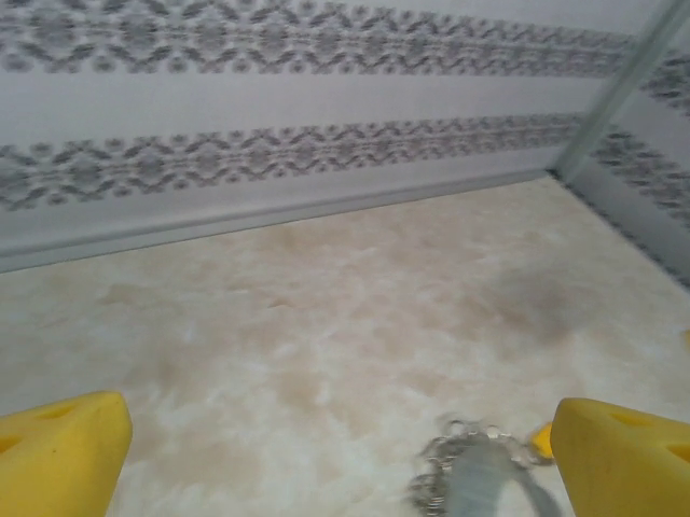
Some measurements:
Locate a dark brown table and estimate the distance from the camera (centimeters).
No dark brown table in view, so I can't say.
